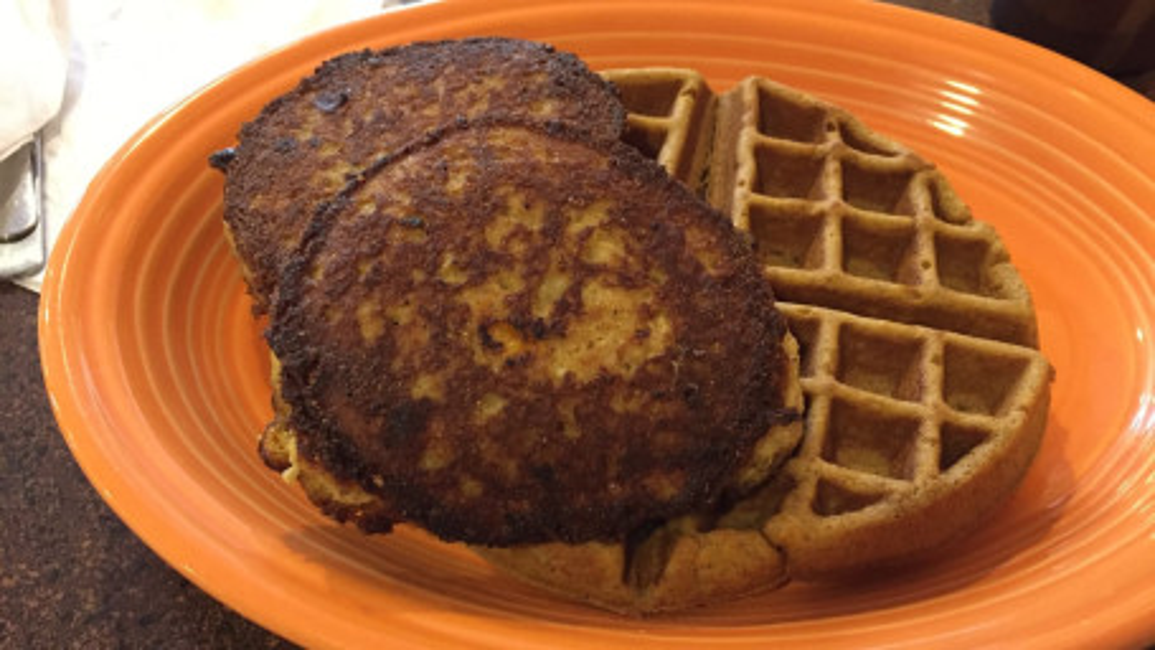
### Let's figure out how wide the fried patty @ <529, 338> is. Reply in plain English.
In reality, the fried patty @ <529, 338> is 4.6 inches wide.

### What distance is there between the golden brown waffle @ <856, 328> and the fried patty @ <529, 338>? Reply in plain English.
From the golden brown waffle @ <856, 328> to the fried patty @ <529, 338> it is 3.9 inches.

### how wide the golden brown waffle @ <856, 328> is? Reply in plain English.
The physical width of the golden brown waffle @ <856, 328> comes out to 6.3 inches.

